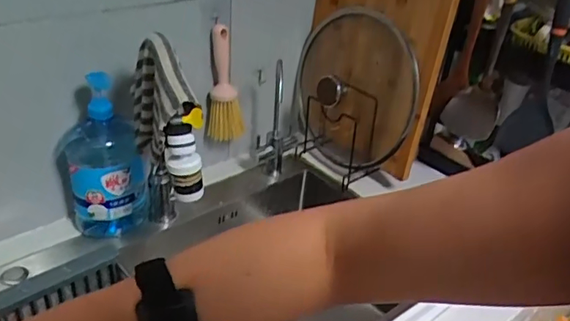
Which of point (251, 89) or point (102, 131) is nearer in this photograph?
point (102, 131)

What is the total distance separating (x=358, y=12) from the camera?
0.960m

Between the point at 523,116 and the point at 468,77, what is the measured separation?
0.146m

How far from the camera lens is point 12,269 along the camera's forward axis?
806 mm

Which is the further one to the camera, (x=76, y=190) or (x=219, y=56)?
(x=219, y=56)

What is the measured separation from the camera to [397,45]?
935 millimetres

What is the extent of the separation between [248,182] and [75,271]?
0.354m

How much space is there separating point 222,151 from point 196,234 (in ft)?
0.616

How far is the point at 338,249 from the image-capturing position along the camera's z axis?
0.351 m

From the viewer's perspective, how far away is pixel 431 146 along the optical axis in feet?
3.659

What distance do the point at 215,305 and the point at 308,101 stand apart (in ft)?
2.523

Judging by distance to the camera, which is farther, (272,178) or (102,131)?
(272,178)

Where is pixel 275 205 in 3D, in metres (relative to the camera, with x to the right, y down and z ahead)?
(-0.021, 0.096, 1.114)

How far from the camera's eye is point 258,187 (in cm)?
104.5

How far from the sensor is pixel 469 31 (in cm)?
95.5

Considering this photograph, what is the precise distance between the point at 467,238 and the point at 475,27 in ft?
2.482

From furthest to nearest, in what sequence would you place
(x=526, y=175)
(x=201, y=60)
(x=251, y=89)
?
(x=251, y=89)
(x=201, y=60)
(x=526, y=175)

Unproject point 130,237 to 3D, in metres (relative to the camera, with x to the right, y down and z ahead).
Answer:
(-0.264, 0.132, 0.894)

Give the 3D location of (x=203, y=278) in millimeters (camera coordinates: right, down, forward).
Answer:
(-53, 77, 344)

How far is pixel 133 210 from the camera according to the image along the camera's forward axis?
34.45 inches

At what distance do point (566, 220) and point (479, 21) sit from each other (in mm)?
760

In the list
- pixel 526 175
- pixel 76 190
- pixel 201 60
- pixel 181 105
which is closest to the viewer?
pixel 526 175

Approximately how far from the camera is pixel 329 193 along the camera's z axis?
3.514 ft
